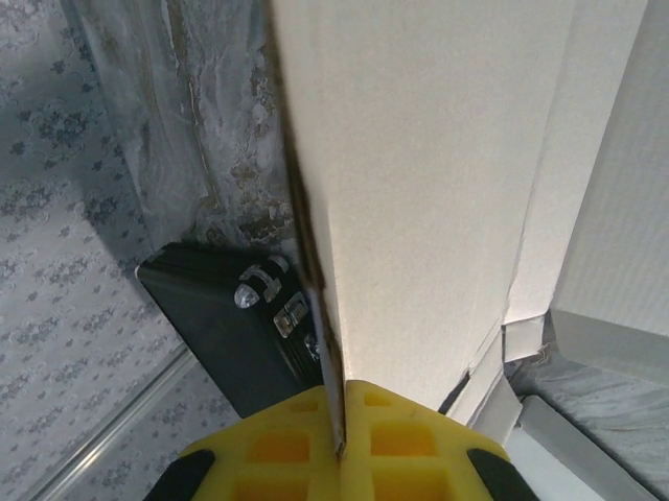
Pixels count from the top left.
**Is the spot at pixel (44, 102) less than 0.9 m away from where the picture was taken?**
Yes

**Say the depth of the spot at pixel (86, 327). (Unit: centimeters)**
About 58.0 cm

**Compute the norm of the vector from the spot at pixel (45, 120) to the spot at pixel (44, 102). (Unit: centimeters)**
About 1.7 cm

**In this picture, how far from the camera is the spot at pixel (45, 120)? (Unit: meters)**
About 0.394 m

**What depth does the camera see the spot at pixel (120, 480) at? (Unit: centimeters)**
About 70.0 cm

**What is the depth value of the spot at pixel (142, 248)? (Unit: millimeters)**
About 601 mm

